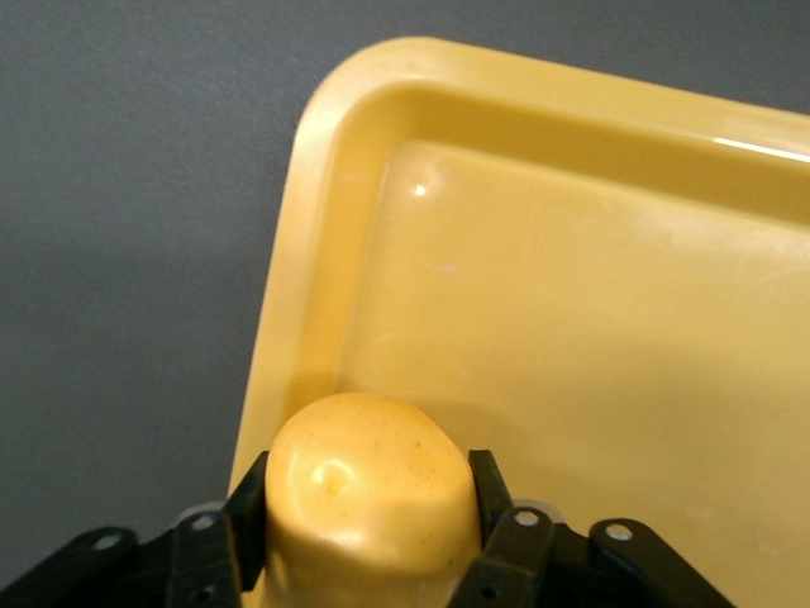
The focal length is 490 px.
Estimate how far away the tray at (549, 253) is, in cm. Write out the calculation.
Real size ~ 14.6 cm
Opposite edges: (525, 496), (612, 78)
Size in pixels = sqrt((612 - 525)**2 + (496 - 78)**2) = 427 px
Distance = focal length * real size / size in pixels = 490 * 14.6 / 427 = 16.8 cm
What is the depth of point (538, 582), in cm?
9.0
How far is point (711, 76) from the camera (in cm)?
16.7
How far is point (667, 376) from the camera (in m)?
0.176
